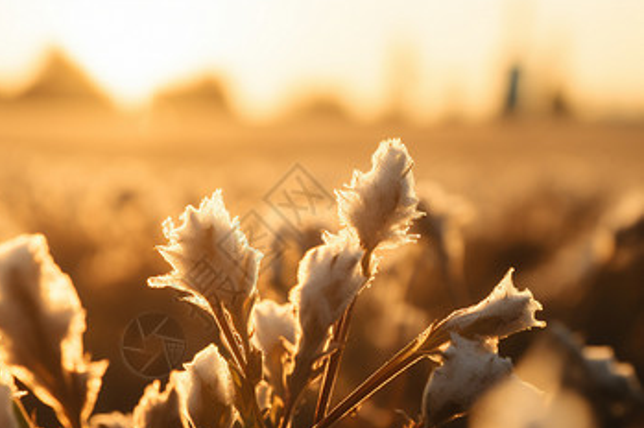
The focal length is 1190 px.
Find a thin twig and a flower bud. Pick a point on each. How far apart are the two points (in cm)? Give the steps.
Thin twig: pixel (366, 390), depth ≈ 47.7 cm
Flower bud: pixel (462, 379), depth ≈ 47.1 cm
Difference in the image plane ≈ 3.8 cm
Depth difference = 47.7 - 47.1 = 0.6 cm
Total distance = √(difference in the image plane² + depth difference²) = √(3.8² + 0.6²) = 3.8 cm
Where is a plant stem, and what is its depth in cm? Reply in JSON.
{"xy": [323, 408], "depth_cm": 51.7}
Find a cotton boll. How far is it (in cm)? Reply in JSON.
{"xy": [323, 294], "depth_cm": 45.7}
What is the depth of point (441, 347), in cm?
48.8
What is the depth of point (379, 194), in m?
0.50
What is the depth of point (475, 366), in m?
0.47
